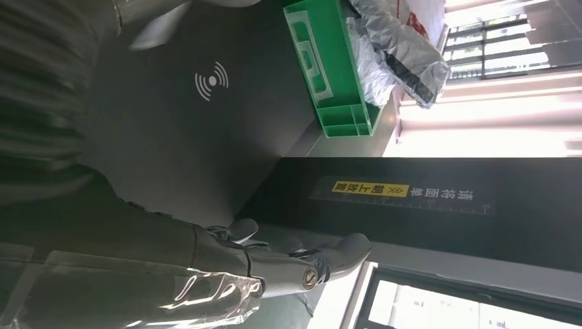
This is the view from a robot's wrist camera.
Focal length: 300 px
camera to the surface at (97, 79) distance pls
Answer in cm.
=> Roughly 25.0cm
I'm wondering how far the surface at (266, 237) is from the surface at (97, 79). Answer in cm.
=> Roughly 23.9cm
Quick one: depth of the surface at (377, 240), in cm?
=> Roughly 28.6cm
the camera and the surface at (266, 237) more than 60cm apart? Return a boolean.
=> False
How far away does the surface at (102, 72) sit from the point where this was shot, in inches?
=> Roughly 10.0in
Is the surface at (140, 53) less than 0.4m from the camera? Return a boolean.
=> True
